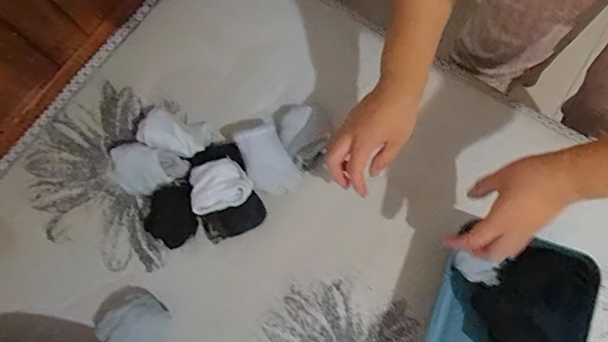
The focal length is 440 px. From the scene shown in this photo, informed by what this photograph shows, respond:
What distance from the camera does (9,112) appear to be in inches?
28.02

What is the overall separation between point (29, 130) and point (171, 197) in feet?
0.887

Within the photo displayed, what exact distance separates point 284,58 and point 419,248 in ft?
1.285

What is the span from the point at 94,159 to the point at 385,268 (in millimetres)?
452

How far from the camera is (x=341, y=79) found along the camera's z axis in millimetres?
663

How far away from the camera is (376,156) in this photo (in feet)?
1.668

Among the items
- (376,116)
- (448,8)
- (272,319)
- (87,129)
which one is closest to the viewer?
(448,8)

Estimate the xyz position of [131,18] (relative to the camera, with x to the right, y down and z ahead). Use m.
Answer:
(-0.265, -0.242, 0.770)

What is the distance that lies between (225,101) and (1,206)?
344 mm

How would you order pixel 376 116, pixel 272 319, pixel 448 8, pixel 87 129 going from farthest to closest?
pixel 87 129, pixel 272 319, pixel 376 116, pixel 448 8

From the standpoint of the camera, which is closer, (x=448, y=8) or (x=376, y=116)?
(x=448, y=8)

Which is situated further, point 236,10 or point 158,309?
point 236,10

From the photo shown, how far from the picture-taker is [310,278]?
59.8cm

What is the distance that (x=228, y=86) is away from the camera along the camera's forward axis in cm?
74.3

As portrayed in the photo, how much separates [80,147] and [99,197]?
8.5 centimetres

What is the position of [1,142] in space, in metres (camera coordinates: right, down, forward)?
(-0.427, -0.040, 0.729)

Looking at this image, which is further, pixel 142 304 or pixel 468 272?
pixel 142 304

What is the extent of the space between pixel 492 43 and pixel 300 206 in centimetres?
39.4

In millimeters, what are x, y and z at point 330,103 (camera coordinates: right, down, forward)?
(43, -97, 648)

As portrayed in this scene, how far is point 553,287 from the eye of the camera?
48.9cm

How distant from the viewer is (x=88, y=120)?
0.716 meters

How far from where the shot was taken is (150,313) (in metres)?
0.595

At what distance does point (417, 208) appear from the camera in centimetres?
59.6
